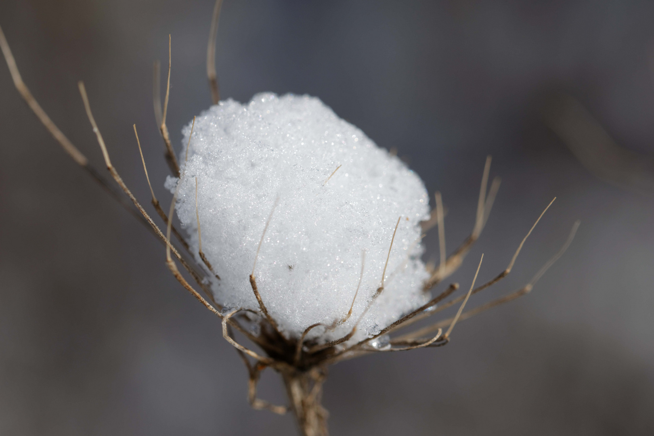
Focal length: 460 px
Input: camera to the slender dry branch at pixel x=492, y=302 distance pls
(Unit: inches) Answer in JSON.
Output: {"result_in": 1.7}
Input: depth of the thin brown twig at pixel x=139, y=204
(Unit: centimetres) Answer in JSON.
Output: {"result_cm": 3.5}
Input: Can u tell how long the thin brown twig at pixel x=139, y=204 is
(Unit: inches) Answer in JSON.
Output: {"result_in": 0.8}
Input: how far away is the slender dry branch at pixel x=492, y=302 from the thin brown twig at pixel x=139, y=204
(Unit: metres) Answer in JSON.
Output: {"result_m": 0.033}
